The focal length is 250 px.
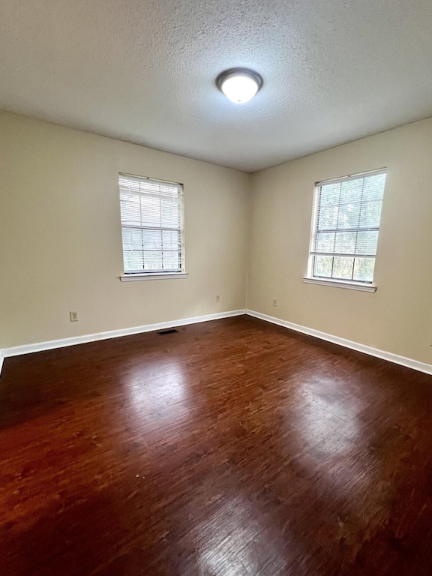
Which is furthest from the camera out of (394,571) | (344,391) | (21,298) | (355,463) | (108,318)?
(108,318)

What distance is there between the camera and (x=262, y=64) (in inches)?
74.9

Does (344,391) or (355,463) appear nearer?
(355,463)

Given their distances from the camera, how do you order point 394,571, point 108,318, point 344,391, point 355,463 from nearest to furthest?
point 394,571 < point 355,463 < point 344,391 < point 108,318

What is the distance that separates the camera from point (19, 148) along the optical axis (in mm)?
2799

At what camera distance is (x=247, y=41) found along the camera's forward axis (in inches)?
66.9

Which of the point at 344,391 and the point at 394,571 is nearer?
the point at 394,571

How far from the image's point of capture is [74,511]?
120 centimetres

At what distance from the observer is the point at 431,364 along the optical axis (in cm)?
256

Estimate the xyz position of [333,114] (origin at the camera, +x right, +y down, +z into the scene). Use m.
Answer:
(1.16, -1.70, 2.54)

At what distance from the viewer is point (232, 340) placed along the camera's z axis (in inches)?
137

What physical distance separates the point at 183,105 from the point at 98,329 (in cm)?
280

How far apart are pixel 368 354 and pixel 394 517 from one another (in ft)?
7.20

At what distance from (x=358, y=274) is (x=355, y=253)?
0.90 feet

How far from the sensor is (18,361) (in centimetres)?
280

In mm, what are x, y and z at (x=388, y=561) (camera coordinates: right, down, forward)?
(713, 1134, 964)

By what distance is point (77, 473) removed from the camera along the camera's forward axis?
4.63 ft

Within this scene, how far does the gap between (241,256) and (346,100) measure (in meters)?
2.76

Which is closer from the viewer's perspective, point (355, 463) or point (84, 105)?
point (355, 463)

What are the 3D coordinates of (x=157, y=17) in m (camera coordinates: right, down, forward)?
(-0.34, -1.56, 1.57)

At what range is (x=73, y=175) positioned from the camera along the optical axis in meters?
3.12

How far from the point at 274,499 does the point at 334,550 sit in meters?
0.31

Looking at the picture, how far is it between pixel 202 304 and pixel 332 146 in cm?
294
